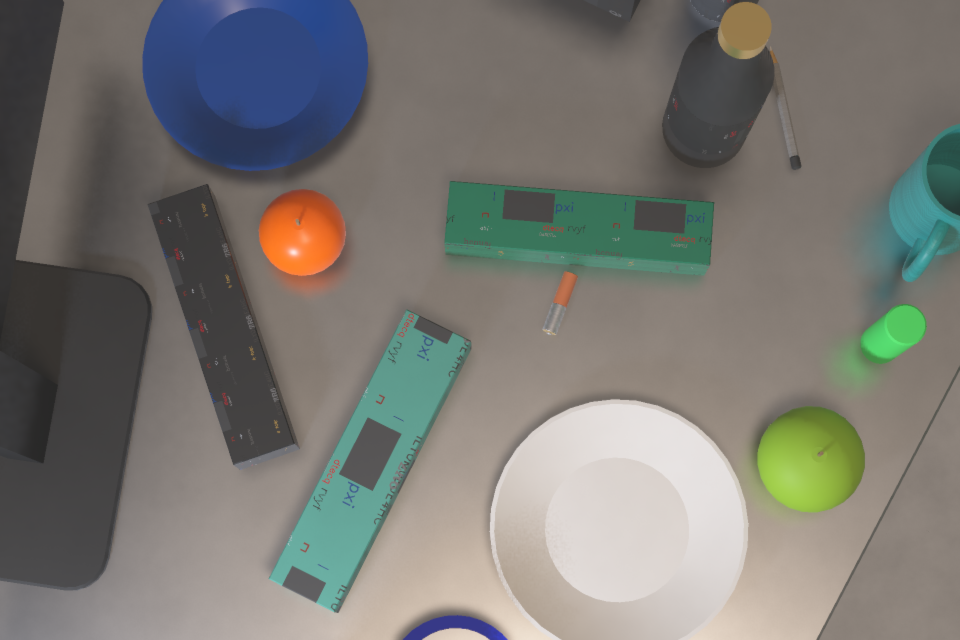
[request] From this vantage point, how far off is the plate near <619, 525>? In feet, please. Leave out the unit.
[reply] 4.4
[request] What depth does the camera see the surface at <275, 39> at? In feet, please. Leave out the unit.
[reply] 4.6
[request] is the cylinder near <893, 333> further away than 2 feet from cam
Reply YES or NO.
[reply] YES
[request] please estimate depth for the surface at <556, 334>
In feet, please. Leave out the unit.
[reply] 4.5
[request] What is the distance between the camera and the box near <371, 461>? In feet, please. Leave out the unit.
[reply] 4.3
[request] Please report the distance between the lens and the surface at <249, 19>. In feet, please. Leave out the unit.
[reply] 4.6
